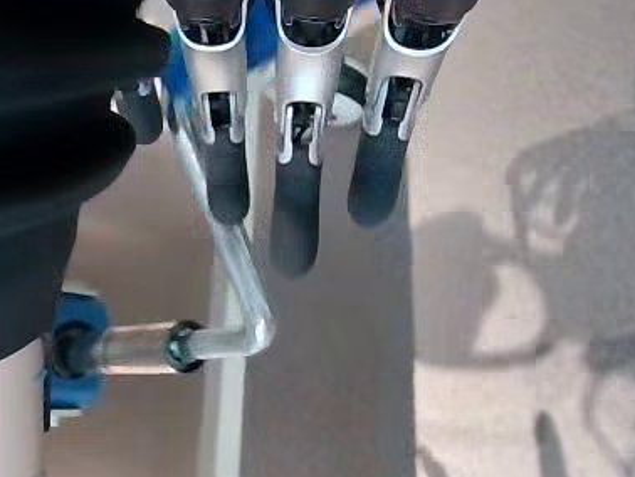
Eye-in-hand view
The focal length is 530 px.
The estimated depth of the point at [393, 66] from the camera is 0.135 m.
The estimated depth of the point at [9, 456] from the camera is 0.129 m.
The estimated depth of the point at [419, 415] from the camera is 0.516 m.
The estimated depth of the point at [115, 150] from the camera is 0.074 m.
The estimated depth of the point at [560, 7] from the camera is 0.535 m.
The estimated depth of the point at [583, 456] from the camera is 0.457 m.
